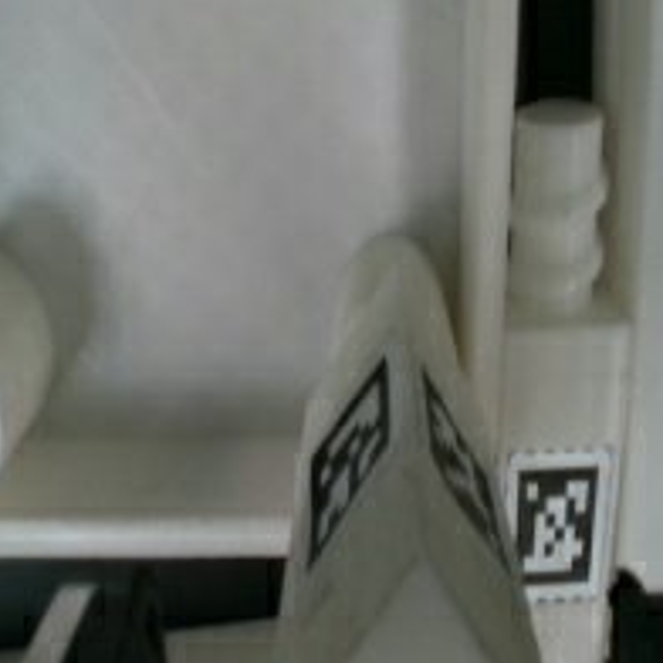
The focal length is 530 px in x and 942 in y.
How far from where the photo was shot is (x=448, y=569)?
0.071 metres

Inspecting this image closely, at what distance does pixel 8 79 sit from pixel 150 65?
40mm

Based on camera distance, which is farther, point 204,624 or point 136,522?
point 204,624

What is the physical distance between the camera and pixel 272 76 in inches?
5.83

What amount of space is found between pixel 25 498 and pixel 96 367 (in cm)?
3.1

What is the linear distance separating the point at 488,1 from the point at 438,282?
49 millimetres

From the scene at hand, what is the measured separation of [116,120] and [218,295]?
0.127ft

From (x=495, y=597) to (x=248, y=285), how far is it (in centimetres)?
10.0

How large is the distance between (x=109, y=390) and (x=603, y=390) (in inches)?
5.66

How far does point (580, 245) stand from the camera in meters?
0.133

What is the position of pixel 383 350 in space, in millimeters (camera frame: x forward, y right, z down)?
(109, 11, 2)

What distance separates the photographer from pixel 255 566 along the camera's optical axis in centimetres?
18.5

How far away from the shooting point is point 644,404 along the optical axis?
132 mm

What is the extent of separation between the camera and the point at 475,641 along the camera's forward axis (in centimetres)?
6.9

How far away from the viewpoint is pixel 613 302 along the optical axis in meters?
0.134

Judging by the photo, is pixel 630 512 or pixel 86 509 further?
pixel 86 509

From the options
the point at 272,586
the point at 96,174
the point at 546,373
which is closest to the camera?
the point at 546,373

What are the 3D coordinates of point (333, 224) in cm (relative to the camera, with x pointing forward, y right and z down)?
(15.6, 0.1, -1.8)

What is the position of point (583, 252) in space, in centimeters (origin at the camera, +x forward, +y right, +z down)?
(13.3, 6.4, -1.1)

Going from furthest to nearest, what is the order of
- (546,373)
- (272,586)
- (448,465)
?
(272,586) → (546,373) → (448,465)

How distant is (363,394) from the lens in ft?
0.353

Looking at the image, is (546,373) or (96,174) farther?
(96,174)

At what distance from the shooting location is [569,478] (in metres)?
0.138
